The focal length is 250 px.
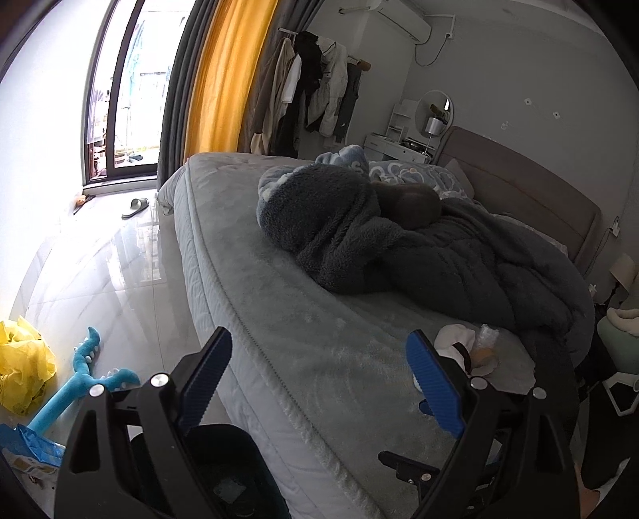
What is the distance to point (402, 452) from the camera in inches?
7.09

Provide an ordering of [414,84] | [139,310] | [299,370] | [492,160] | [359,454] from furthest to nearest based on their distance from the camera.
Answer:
1. [414,84]
2. [492,160]
3. [139,310]
4. [299,370]
5. [359,454]

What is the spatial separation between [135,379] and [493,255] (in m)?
1.021

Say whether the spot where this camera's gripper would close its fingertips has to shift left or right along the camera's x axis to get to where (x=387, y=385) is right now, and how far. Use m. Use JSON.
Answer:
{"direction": "right", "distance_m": 0.082}

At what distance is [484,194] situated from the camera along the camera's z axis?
154.4 centimetres

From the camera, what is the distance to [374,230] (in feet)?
1.126

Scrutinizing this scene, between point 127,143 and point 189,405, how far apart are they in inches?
91.29

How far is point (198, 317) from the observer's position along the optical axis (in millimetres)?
427

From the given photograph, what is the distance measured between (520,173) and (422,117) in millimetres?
1198

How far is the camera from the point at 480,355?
285mm

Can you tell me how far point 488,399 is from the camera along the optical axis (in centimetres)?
6.0

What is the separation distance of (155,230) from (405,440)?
55.65 inches

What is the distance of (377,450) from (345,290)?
0.802 feet

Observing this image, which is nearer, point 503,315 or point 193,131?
point 503,315

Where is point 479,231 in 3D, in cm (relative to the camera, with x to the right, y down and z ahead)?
(39.9, -8.2, 50.7)

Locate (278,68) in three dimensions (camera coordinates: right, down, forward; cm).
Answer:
(-25.8, -130.9, 123.2)

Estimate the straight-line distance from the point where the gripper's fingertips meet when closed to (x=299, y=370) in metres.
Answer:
0.150

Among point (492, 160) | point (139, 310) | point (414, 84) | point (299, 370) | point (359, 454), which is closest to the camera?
point (359, 454)

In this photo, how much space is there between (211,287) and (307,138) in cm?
199.9

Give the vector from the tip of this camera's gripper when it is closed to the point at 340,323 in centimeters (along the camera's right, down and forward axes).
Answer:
(3.0, 4.5, 19.2)

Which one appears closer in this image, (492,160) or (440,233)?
(440,233)

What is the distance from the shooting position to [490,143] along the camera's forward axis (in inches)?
60.36

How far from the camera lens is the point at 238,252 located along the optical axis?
418mm

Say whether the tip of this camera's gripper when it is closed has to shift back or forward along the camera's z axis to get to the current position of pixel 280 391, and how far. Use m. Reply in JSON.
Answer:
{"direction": "forward", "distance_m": 0.105}

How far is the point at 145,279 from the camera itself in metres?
0.848

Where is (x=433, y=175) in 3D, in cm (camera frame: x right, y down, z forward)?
(76.9, -59.6, 142.7)

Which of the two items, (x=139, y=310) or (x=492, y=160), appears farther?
(x=492, y=160)
